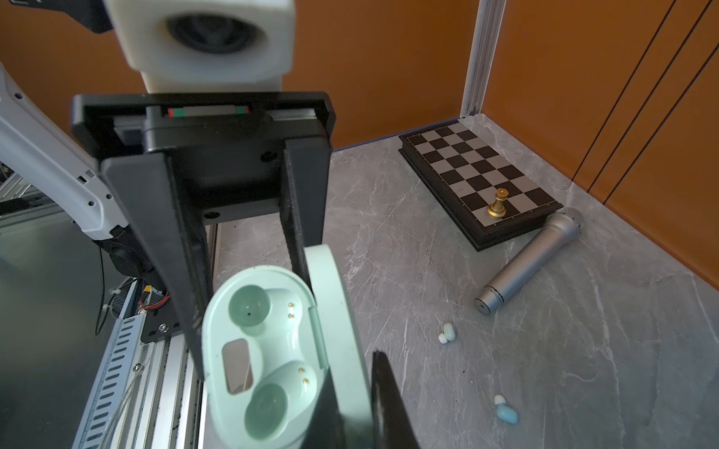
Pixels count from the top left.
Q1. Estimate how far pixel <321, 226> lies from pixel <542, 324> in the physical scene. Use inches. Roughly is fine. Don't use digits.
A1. Fifteen inches

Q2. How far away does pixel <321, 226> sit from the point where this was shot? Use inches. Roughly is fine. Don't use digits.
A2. Five inches

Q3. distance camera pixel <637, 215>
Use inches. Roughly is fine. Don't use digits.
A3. Nineteen inches

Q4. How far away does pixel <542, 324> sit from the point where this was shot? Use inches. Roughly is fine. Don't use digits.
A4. Fifteen inches

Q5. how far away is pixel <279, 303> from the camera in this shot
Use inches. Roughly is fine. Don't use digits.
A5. Four inches

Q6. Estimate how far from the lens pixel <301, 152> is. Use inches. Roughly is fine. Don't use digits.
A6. Four inches

